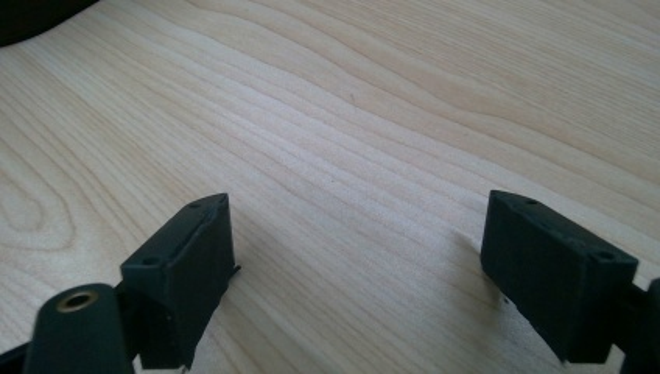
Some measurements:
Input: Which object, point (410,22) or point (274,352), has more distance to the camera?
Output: point (410,22)
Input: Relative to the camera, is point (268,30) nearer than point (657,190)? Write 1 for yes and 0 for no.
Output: 0
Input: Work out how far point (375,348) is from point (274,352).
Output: 2.8cm
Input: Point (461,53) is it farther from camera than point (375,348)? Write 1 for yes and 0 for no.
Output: 1
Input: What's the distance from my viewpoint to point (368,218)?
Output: 11.1cm
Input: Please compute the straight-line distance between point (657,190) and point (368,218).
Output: 10.2cm
